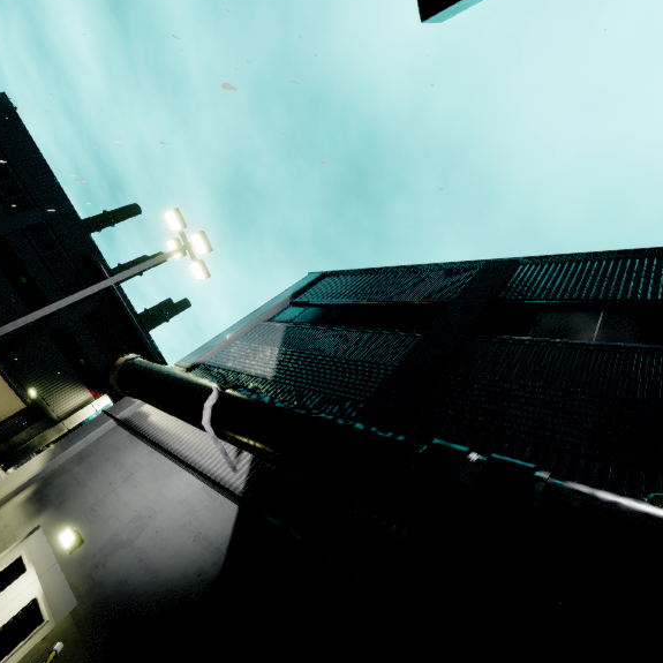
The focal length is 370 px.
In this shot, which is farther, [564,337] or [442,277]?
[442,277]

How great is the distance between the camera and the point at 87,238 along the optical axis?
31767 millimetres

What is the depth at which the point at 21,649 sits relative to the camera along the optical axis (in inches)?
210

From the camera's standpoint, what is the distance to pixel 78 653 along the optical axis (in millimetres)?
4961

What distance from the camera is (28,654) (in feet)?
16.9

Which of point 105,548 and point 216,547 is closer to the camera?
point 216,547

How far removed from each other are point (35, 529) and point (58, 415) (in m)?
29.1

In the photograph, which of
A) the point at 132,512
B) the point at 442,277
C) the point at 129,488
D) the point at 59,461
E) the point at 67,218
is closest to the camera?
the point at 132,512

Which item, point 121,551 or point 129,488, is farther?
point 129,488

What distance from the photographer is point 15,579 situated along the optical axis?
6.62m

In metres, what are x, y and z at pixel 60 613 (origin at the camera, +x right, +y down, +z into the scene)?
(-4.28, 4.46, 5.68)

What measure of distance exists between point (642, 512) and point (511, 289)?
8032 mm

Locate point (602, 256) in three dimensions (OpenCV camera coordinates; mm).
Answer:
(7141, -1971, 9966)

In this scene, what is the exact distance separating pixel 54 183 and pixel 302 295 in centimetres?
2814

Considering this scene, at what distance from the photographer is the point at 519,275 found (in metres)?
10.8

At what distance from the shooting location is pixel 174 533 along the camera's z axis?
6304 mm

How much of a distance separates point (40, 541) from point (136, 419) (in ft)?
11.8

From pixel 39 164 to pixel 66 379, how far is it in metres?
17.8

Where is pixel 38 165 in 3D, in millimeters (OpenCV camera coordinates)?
(-23530, -13291, 29017)

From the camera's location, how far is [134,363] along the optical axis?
976 cm

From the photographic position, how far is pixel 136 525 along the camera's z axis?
675cm

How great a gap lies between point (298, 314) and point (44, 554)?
9575mm

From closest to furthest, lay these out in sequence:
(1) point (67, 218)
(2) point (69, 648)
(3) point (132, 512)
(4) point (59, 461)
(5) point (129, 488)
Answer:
(2) point (69, 648) < (3) point (132, 512) < (5) point (129, 488) < (4) point (59, 461) < (1) point (67, 218)
